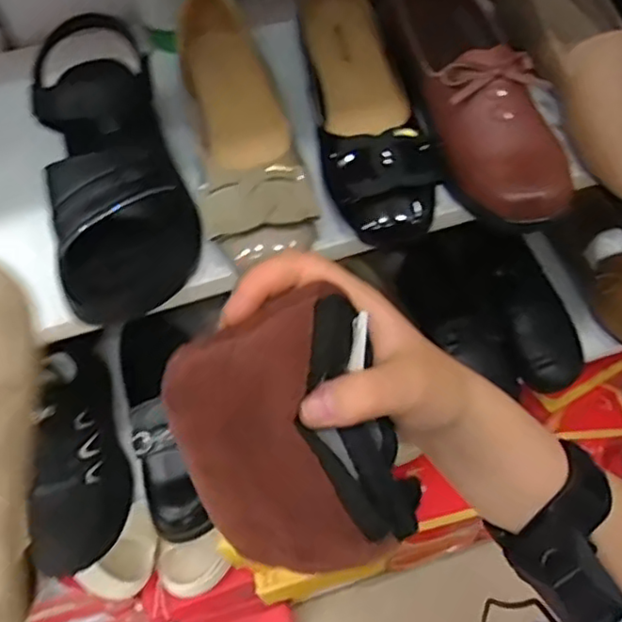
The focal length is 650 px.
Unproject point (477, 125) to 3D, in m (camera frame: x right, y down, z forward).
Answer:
(0.107, -0.119, 0.407)

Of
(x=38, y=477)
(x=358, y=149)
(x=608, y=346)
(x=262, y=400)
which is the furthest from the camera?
(x=608, y=346)

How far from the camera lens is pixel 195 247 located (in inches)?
16.82

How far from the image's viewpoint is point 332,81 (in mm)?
483

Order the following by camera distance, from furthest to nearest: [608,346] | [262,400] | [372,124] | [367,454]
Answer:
1. [608,346]
2. [372,124]
3. [367,454]
4. [262,400]

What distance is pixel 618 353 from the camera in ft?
2.421

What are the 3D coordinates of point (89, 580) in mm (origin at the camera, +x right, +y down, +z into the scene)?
(-279, 340, 853)

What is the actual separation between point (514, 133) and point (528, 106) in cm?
3.4

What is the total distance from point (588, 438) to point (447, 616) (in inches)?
19.64

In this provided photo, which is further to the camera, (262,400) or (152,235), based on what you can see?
(152,235)

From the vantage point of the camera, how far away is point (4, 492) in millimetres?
235

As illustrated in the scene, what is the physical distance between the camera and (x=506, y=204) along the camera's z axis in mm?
404

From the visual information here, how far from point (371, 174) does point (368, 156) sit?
12mm

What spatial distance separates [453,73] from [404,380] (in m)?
0.243

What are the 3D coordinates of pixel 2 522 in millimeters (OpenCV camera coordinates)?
(-106, 72, 232)

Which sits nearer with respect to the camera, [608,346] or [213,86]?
[213,86]

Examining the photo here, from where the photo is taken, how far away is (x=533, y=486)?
0.334 meters

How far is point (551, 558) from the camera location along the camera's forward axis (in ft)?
0.986

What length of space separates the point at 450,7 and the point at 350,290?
30.6cm

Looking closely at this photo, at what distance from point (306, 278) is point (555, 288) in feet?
1.802

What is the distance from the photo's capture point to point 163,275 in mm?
416

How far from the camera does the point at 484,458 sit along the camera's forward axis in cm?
33.4

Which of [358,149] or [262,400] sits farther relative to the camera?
[358,149]
